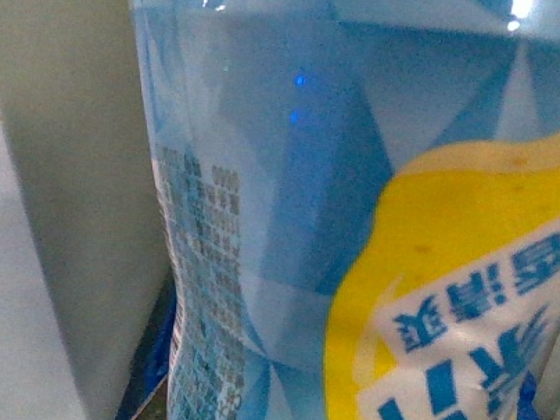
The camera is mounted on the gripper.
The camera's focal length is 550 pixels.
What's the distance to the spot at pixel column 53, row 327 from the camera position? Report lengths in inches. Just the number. 13.9
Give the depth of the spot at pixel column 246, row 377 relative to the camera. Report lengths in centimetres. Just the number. 6.0
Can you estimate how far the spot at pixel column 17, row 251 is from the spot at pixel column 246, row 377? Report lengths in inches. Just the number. 12.1
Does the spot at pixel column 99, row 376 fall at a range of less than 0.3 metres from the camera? No.
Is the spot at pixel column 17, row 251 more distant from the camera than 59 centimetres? No.
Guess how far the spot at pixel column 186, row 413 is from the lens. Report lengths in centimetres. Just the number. 6.5
